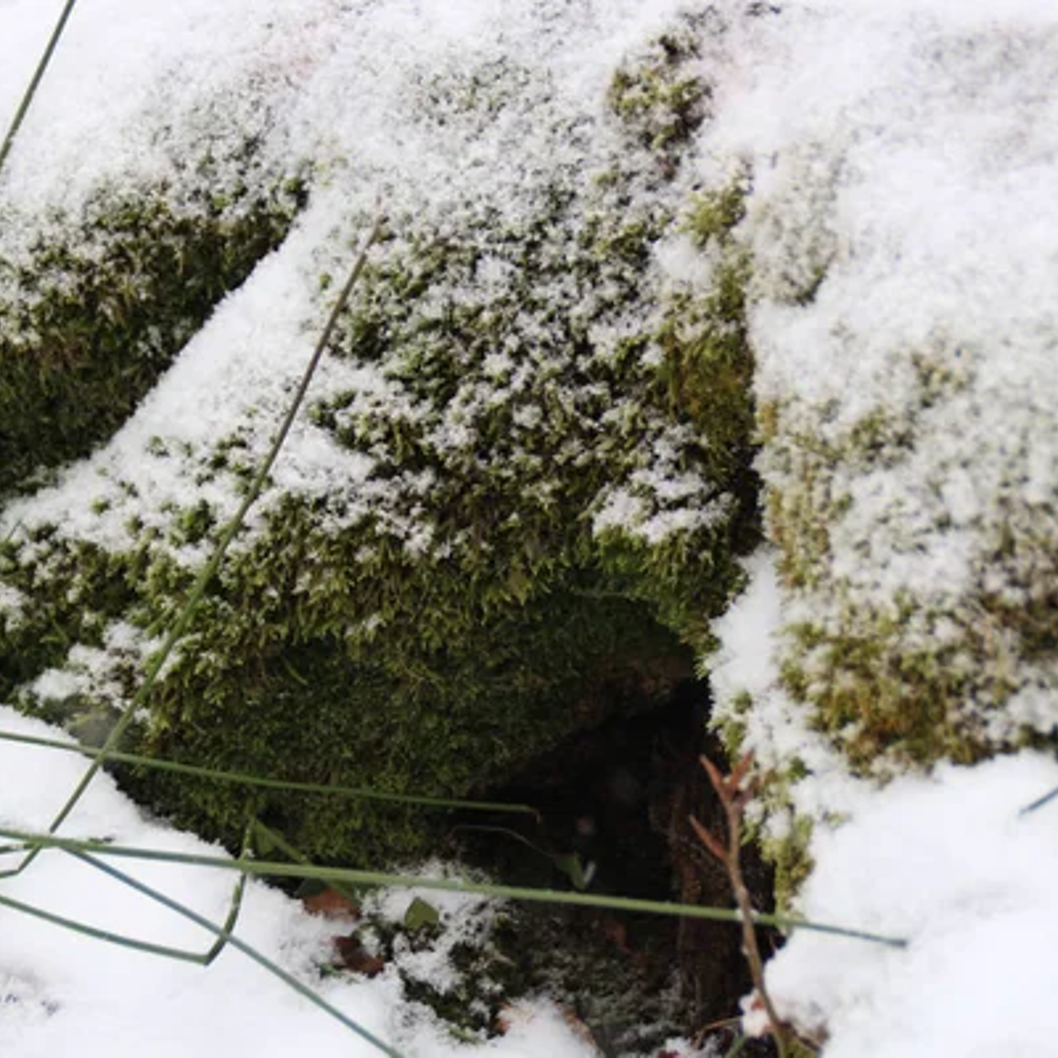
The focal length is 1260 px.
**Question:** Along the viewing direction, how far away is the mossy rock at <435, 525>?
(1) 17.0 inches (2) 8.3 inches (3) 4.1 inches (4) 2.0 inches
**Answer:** 1

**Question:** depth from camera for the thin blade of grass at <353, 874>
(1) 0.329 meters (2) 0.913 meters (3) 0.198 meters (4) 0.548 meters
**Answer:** 1

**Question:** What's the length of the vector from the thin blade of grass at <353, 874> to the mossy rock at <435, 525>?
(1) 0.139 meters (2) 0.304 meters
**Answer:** 1

